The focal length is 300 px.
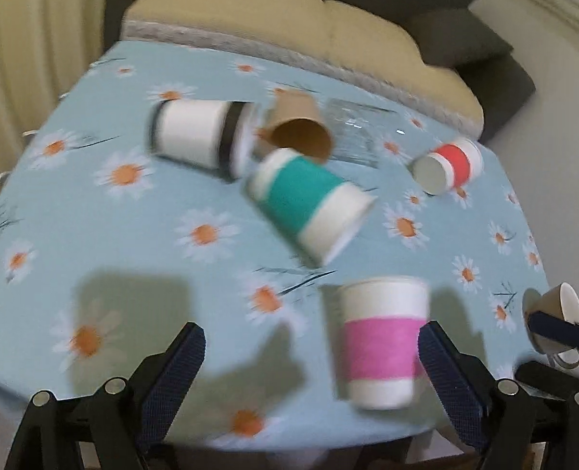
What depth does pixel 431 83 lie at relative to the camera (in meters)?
0.725

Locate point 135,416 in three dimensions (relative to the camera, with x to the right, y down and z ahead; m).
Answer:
(-0.045, 0.050, 0.064)

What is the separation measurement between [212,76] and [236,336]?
34.3 cm

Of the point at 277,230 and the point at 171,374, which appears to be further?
the point at 277,230

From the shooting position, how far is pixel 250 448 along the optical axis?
17.8 centimetres

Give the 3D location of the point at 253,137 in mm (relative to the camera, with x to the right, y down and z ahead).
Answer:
(-37, -99, 290)

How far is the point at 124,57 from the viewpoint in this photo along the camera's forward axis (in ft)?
1.126

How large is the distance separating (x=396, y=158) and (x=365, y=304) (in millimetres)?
264

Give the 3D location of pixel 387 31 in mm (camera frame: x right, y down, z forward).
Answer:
(326, -723, 825)

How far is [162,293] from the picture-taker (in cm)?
21.2

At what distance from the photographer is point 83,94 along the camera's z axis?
28.6 centimetres

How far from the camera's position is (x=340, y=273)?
26.8 centimetres

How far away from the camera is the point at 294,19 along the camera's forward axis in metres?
0.665

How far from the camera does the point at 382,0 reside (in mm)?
879

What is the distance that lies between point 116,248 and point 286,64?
0.675 meters

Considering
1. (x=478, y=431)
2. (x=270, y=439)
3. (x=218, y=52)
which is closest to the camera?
(x=478, y=431)

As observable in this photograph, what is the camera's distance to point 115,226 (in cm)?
22.5

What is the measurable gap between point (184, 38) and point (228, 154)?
0.623 metres

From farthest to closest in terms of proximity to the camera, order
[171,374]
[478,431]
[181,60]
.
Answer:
[181,60] > [171,374] > [478,431]

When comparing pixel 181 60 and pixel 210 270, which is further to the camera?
pixel 181 60

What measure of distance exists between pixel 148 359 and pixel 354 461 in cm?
67.7

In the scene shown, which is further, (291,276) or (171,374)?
(291,276)

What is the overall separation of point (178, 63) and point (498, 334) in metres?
0.573
